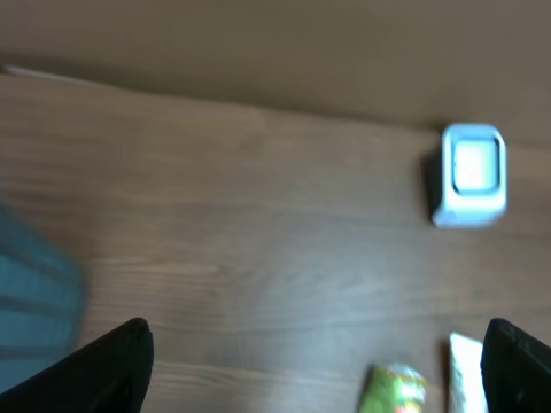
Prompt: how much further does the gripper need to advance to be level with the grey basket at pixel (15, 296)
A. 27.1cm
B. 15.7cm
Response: B

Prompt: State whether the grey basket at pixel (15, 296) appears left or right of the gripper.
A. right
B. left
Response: B

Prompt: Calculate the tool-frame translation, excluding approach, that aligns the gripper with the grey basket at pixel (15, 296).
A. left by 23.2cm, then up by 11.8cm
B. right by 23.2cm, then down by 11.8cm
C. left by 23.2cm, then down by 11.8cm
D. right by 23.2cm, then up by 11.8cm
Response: C

